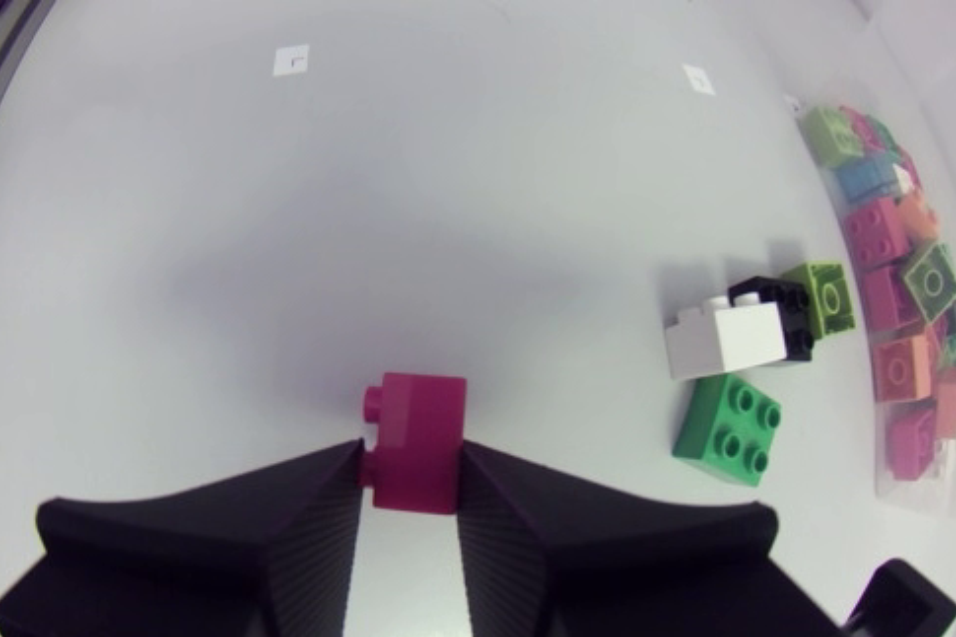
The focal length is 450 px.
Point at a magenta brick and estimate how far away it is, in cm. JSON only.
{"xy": [416, 442], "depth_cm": 10.2}
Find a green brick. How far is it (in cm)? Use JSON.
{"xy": [730, 426], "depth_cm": 11.9}
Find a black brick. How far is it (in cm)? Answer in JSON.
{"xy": [771, 296], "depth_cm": 12.6}
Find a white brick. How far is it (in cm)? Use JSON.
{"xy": [724, 340], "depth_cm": 11.2}
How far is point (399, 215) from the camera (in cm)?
15.1
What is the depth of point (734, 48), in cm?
17.6
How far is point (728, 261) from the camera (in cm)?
15.0
